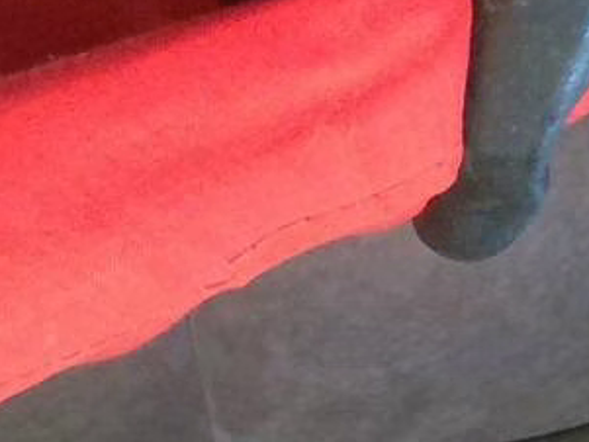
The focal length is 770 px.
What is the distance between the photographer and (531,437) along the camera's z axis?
70.8 centimetres

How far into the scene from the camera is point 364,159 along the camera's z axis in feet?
0.215

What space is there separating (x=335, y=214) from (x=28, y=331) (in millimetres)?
29

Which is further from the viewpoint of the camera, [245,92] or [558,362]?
[558,362]

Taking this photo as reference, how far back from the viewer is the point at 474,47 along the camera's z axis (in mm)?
61

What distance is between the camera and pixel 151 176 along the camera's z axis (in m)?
0.061

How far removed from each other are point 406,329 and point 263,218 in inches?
18.74

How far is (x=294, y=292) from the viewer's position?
488mm

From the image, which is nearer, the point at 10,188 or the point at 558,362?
the point at 10,188

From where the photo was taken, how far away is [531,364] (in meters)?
0.596

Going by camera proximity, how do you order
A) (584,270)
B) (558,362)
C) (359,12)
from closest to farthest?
(359,12)
(584,270)
(558,362)

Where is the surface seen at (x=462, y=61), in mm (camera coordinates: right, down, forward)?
(14, -13, 63)

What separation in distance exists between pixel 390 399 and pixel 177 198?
0.562 meters

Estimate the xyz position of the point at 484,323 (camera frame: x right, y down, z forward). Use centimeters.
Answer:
(13.5, 7.3, 53.9)

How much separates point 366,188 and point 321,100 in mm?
11

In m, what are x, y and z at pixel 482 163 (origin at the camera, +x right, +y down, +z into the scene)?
(0.018, -0.005, 0.072)

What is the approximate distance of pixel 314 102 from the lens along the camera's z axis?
0.060 m

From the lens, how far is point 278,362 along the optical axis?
541 mm

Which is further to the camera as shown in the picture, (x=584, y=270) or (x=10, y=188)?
(x=584, y=270)

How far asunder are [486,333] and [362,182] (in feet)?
1.659

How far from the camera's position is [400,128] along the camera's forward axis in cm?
6.5

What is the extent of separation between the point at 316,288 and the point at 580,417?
36.1cm

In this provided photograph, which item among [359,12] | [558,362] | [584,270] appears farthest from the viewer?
[558,362]
